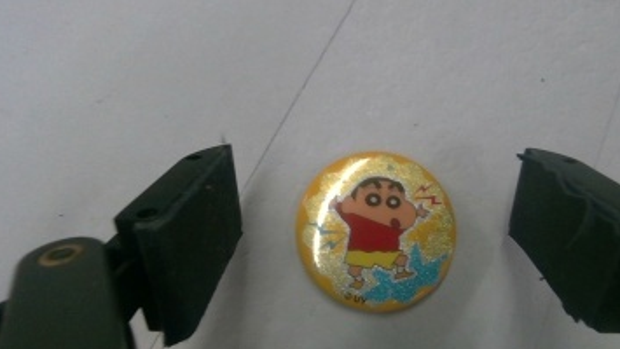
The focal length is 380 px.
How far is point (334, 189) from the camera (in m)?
0.105
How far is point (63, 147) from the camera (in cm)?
11.1
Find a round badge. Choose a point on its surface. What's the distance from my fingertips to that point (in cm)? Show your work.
Where the fingertips would meet: pixel (367, 189), depth ≈ 10.8 cm
Round badge: pixel (374, 217), depth ≈ 10.3 cm
Forward = object depth - fingertip depth = 10.3 - 10.8 = -0.5 cm
Right of the fingertips ≈ 0.2 cm
Down from the fingertips ≈ 0.8 cm
Distance = sqrt(forward^2 + right^2 + down^2) = sqrt((-0.5)^2 + 0.2^2 + 0.8^2) = 1.0 cm
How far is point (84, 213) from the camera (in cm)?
10.7
